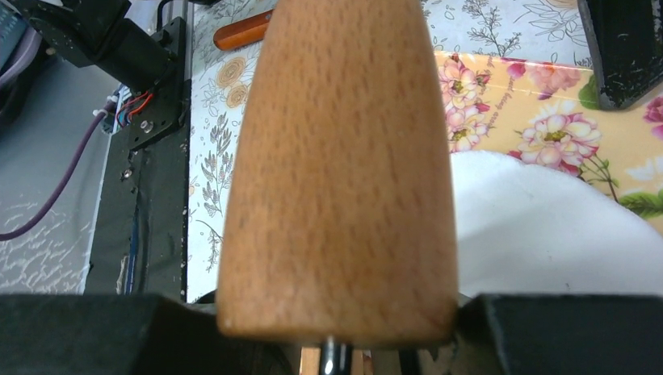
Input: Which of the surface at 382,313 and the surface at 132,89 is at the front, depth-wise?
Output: It's the surface at 382,313.
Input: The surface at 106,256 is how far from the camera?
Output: I'd estimate 32.8 cm.
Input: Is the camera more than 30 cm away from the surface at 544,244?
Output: No.
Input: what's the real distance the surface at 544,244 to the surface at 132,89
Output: Around 43.4 cm.
